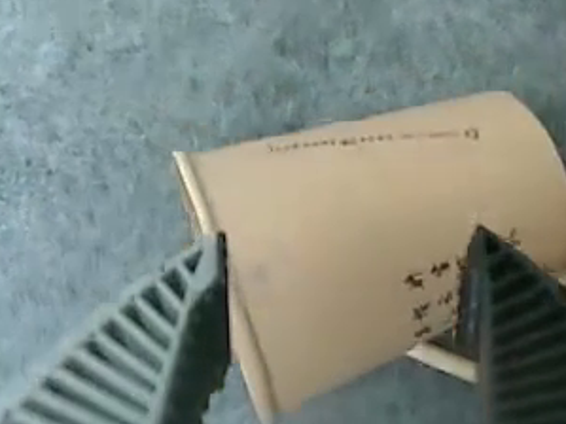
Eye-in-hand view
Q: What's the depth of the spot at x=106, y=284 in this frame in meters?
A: 0.259 m.
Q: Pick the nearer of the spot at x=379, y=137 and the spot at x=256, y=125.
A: The spot at x=379, y=137.
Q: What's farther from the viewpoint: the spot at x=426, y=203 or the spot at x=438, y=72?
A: The spot at x=438, y=72.
